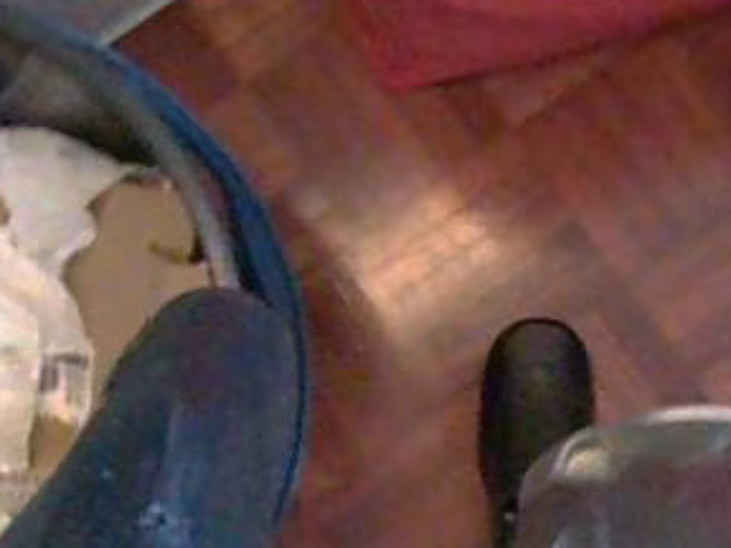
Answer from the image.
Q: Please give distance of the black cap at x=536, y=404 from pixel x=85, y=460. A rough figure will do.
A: My estimate is 542 mm.
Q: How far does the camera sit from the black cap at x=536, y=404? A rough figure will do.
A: The camera is 596 mm from the black cap at x=536, y=404.
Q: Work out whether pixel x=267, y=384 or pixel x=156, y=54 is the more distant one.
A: Pixel x=156, y=54, by depth.
